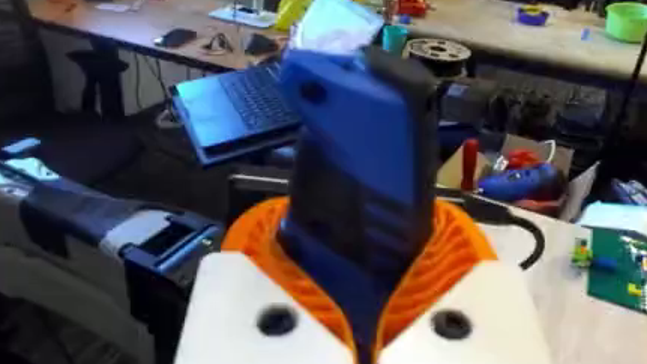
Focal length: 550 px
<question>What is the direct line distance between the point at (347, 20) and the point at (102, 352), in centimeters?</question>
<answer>122.0 centimetres</answer>
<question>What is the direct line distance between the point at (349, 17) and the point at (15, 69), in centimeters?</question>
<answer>138.1 centimetres</answer>
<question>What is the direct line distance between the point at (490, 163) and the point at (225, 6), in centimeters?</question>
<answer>141.2 centimetres</answer>
